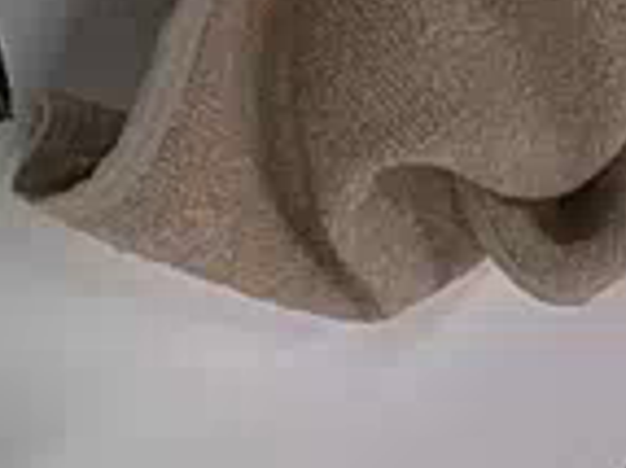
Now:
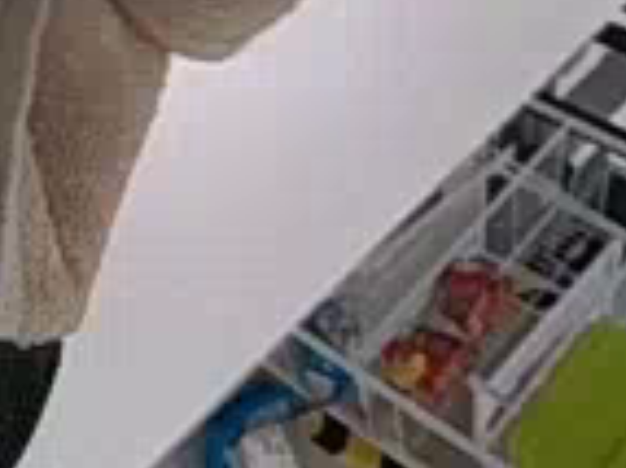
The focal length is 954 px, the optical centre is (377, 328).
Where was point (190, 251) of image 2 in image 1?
out of view
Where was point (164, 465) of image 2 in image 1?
out of view
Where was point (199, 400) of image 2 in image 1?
out of view
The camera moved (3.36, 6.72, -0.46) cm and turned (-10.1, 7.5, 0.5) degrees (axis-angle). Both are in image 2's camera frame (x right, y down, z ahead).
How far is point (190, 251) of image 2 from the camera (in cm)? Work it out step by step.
In image 1: out of view, so can't triangulate
Depth by eye ≈ 40.8 cm
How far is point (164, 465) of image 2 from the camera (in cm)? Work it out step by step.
In image 1: out of view, so can't triangulate
Depth by eye ≈ 209.4 cm
